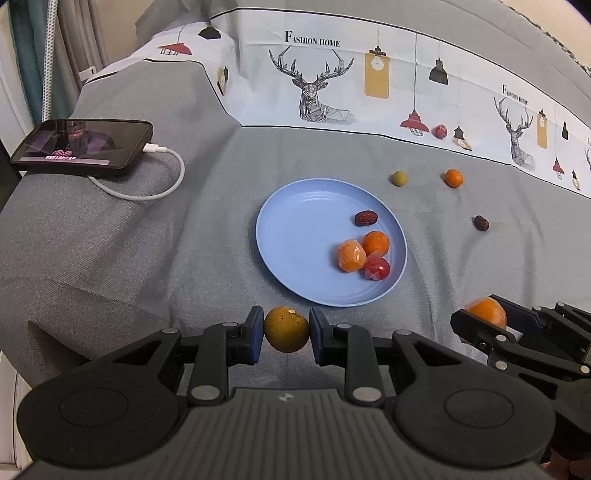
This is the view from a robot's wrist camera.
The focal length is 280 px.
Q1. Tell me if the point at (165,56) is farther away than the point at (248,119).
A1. nope

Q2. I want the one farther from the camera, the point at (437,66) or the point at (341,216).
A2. the point at (437,66)

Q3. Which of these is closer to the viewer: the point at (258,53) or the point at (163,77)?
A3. the point at (163,77)

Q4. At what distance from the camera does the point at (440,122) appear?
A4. approximately 22.1 inches

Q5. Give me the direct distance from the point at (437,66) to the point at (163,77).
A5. approximately 24.3 inches

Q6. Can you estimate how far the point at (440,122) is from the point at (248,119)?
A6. approximately 18.4 inches

